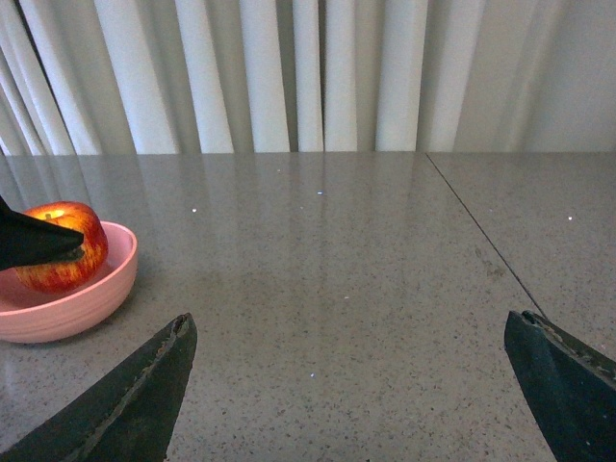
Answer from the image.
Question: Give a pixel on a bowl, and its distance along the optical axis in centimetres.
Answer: (78, 308), 26.4 centimeters

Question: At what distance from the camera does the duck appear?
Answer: I don't see any duck in this image.

